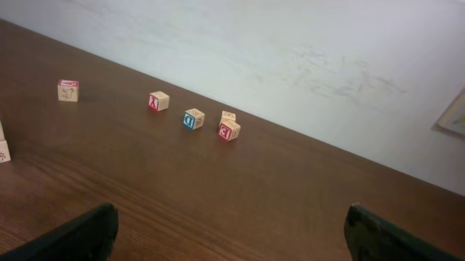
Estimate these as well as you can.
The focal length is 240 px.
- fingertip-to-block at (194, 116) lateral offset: left by 7.4 cm
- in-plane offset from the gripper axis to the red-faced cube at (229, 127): left by 0.3 cm, down by 12.1 cm
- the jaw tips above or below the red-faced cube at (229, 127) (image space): below
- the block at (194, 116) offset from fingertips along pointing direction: 36.4 cm
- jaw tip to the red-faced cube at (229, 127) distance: 37.7 cm
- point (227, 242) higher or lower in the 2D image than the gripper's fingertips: lower
